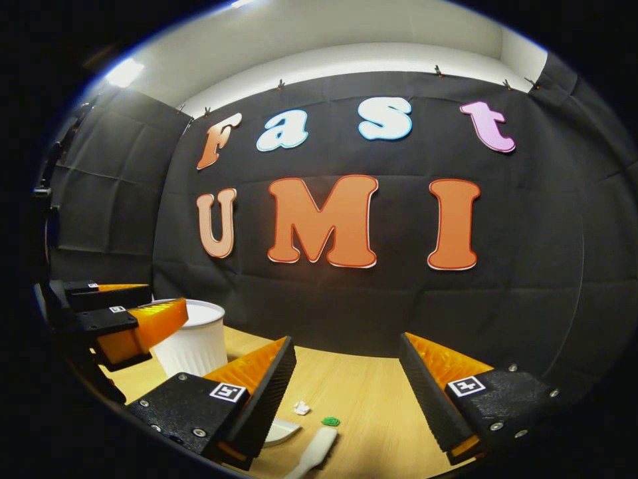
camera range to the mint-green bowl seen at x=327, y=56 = Not found
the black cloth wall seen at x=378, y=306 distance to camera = 58 cm
